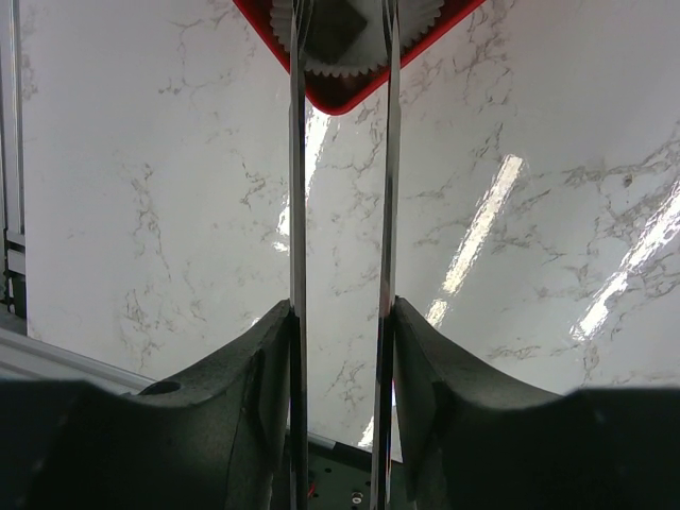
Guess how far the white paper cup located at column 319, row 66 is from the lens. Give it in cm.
18 cm
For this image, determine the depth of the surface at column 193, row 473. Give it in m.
0.06 m
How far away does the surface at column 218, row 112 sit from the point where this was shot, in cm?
26 cm
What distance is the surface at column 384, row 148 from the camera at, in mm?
262 mm
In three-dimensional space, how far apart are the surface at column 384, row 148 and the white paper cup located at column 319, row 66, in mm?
92 mm
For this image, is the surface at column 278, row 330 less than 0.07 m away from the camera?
no
